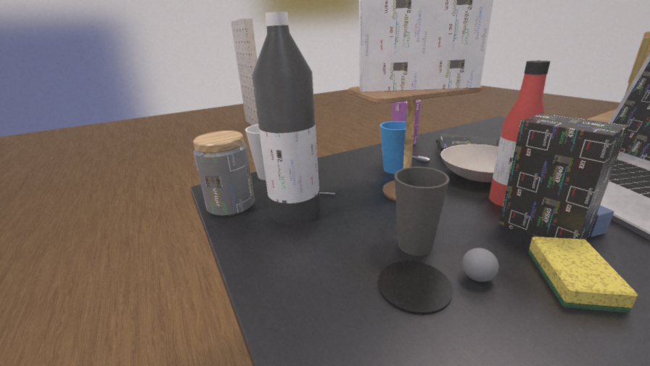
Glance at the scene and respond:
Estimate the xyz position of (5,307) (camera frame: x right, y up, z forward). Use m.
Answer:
(-1.252, -0.488, 1.255)

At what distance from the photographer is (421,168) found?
44.3 centimetres

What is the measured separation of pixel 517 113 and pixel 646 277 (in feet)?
0.858

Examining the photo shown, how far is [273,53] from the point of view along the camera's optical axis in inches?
17.00

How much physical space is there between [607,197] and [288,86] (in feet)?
1.828

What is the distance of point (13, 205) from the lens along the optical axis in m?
2.076

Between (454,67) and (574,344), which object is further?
(454,67)

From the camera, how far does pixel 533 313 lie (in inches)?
13.55

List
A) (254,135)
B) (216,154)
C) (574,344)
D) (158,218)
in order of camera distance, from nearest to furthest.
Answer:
(574,344)
(216,154)
(254,135)
(158,218)

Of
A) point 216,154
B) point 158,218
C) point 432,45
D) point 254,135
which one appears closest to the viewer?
point 432,45

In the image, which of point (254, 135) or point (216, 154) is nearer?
point (216, 154)

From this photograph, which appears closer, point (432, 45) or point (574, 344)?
point (574, 344)

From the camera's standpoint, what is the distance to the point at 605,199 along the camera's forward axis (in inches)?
20.95

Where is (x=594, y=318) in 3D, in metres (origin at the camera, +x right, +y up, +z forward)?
(0.282, -0.141, 0.335)

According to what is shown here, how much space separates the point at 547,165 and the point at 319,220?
13.16 inches

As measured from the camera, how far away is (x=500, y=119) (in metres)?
1.057

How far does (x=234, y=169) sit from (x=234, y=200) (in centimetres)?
5.5

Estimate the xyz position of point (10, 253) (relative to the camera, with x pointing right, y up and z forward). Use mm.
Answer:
(-1560, -347, 1589)

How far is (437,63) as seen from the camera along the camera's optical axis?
483 mm

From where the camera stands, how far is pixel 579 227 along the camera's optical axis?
16.28 inches

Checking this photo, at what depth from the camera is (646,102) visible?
66.5 cm

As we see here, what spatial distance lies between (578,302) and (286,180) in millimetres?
387

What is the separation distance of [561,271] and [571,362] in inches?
4.07
